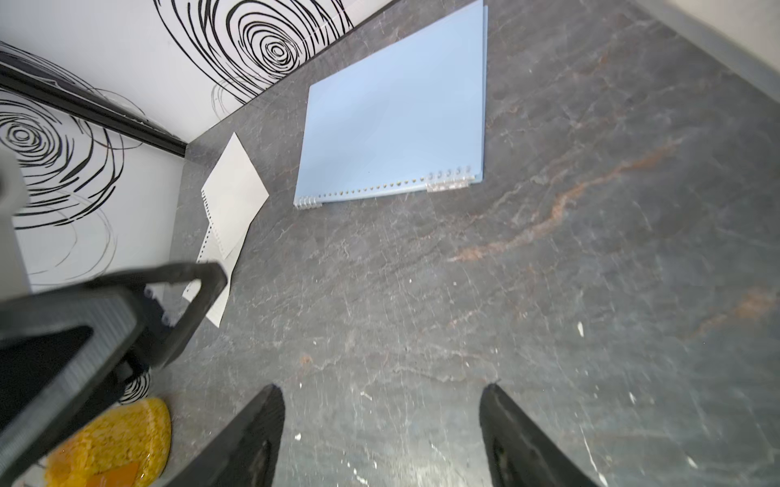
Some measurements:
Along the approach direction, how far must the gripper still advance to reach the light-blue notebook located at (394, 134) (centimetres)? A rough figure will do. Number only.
28
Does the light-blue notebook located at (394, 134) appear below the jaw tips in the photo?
no
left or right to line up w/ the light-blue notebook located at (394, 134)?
right
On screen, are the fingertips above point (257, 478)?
yes
